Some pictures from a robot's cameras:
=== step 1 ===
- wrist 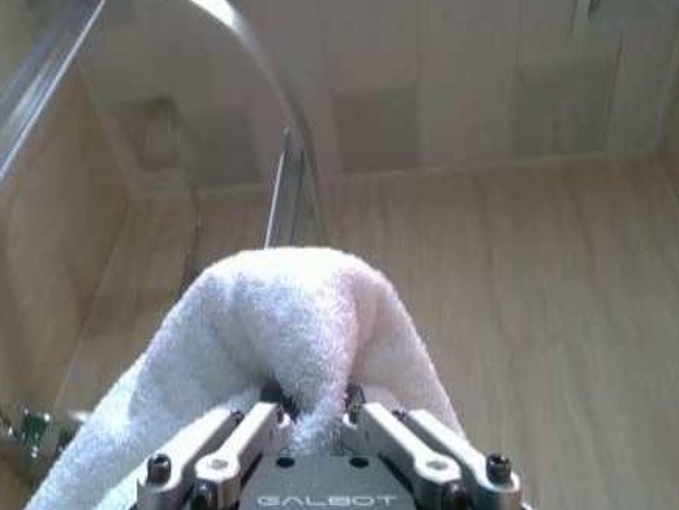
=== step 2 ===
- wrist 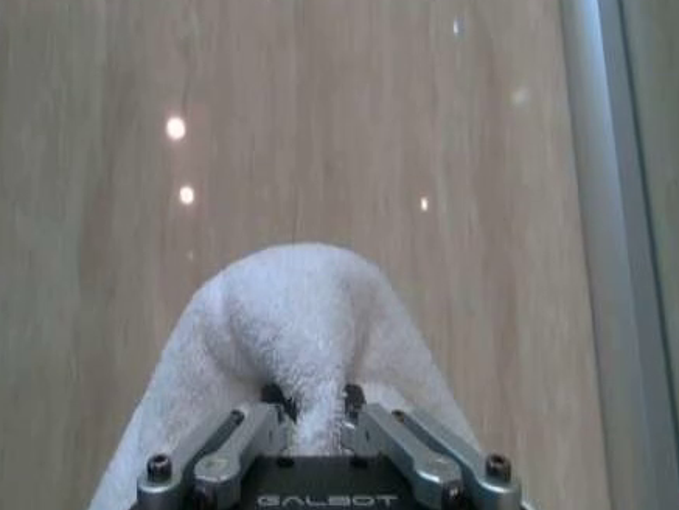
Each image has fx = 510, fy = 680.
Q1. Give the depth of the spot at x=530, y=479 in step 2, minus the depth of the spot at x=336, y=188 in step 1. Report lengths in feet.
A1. -5.4 ft

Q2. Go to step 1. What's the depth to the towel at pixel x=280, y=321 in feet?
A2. Around 0.7 ft

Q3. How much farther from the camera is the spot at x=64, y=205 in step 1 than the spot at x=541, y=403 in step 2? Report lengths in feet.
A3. 4.3 ft

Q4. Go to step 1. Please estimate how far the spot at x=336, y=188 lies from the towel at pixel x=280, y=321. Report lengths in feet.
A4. Around 6.0 ft

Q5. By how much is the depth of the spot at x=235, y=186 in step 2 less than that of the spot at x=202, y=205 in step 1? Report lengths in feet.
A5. 5.7 ft

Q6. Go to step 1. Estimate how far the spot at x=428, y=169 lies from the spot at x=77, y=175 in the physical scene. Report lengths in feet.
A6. Around 4.4 ft

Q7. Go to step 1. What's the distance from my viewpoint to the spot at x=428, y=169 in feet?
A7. Around 6.6 ft

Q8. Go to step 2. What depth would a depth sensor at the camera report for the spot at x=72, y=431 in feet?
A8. Around 1.0 ft

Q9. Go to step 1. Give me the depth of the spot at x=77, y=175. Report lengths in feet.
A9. Around 5.8 ft

